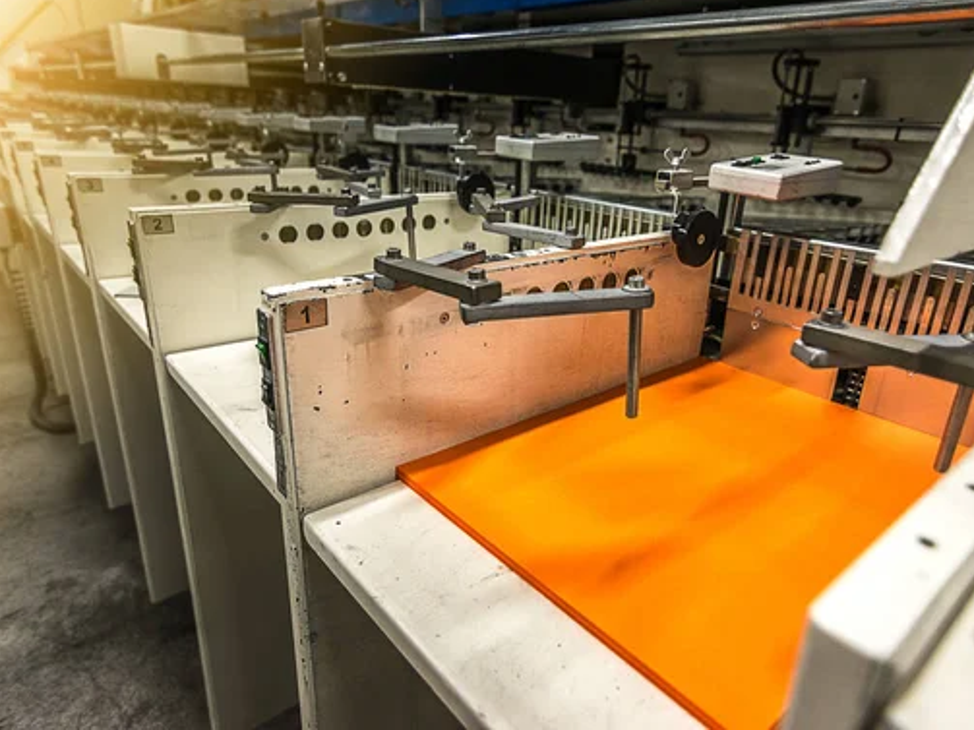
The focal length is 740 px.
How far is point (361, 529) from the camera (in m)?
0.62
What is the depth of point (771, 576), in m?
0.56
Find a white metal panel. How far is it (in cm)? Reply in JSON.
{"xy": [459, 366], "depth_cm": 70.0}
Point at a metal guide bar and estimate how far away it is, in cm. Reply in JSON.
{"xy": [905, 293], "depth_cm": 74.1}
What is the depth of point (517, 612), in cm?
53.7
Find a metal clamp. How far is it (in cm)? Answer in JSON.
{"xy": [523, 306], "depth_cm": 57.3}
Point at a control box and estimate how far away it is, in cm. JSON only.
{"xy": [775, 177], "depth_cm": 69.1}
